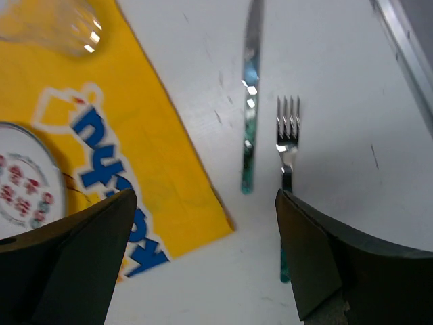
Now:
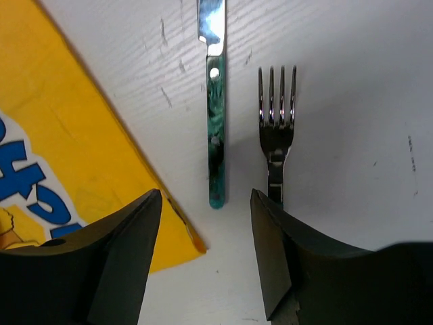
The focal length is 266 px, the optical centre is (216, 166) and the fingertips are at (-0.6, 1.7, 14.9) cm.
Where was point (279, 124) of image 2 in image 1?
[289, 133]
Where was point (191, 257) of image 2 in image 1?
[224, 234]
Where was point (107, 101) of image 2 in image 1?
[180, 119]
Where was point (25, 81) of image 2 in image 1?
[128, 104]
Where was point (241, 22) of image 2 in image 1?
[268, 77]
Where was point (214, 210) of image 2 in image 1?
[244, 196]
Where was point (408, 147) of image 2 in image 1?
[371, 152]
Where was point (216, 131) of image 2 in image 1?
[249, 138]
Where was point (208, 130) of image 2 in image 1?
[243, 138]
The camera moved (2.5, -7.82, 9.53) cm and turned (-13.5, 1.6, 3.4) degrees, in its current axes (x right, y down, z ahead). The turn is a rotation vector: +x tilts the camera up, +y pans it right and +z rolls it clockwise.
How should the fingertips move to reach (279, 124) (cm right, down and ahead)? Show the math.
Match in image 1: (289, 133)
Lens distortion: small
Corrected for the turn = (289, 133) rotated by (13.5, -1.6, -3.4) degrees = (281, 62)
Shift in y = 62 - 124 = -62 px
Pixels from centre = 62 - 166 = -104 px
Depth = (focal length * move down - pixels from centre * move ahead) / shift = (266 * (-7.82) - (-104) * 9.53) / (-62) = (-2080.12 - (-991.12)) / (-62) = -1089 / (-62) = 17.6 cm
Right of the camera = (x - centre x) * depth / focal length = (279 - 216) * 17.6 / 266 = 4.2 cm
Down from the camera = (y - centre y) * depth / focal length = (124 - 166) * 17.6 / 266 = -2.8 cm
Offset = (right, down, depth) - fingertips = (4.2, -2.8, 17.6) - (-0.6, 1.7, 14.9) = (4.8, -4.5, 2.7) cm
Between the fingers? no
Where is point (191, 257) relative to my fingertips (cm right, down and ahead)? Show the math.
Match in image 1: (224, 234)
Lens distortion: small
Corrected for the turn = (224, 234) rotated by (13.5, -1.6, -3.4) degrees = (218, 170)
Shift in y = 170 - 257 = -87 px
Pixels from centre = 170 - 166 = 4 px
Depth = (focal length * move down - pixels from centre * move ahead) / shift = (266 * (-7.82) - 4 * 9.53) / (-87) = (-2080.12 - 38.12) / (-87) = -2118.24 / (-87) = 24.3 cm
Right of the camera = (x - centre x) * depth / focal length = (191 - 216) * 24.3 / 266 = -2.3 cm
Down from the camera = (y - centre y) * depth / focal length = (257 - 166) * 24.3 / 266 = 8.3 cm
Offset = (right, down, depth) - fingertips = (-2.3, 8.3, 24.3) - (-0.6, 1.7, 14.9) = (-1.7, 6.6, 9.4) cm
Between the fingers? no
